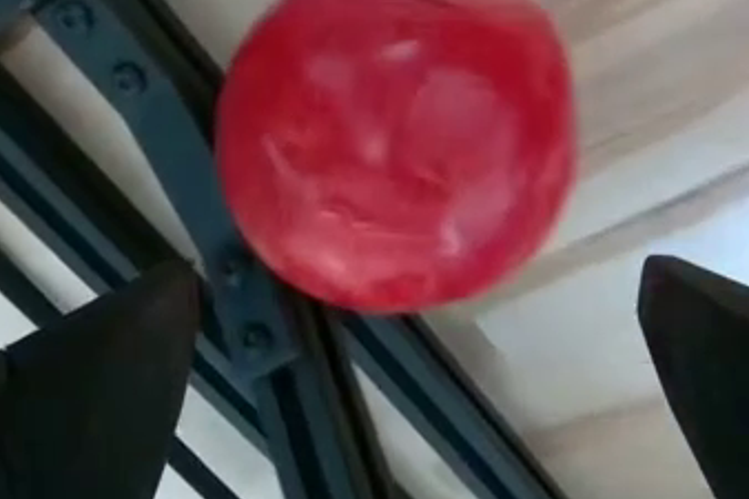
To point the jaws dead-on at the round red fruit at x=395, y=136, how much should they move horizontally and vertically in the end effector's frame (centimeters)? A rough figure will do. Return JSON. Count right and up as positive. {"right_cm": 0, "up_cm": 1}
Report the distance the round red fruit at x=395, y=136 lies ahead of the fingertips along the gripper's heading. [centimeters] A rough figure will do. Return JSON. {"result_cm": 4}
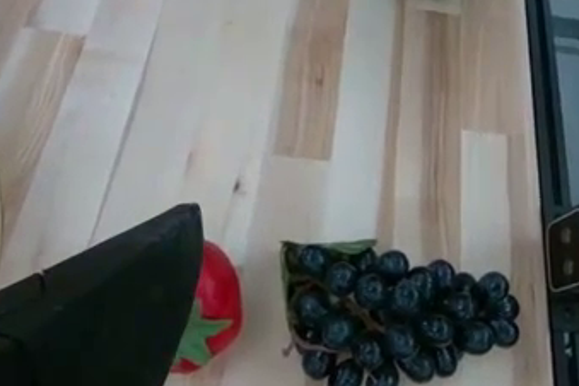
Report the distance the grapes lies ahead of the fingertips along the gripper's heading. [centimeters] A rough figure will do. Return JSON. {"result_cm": 13}
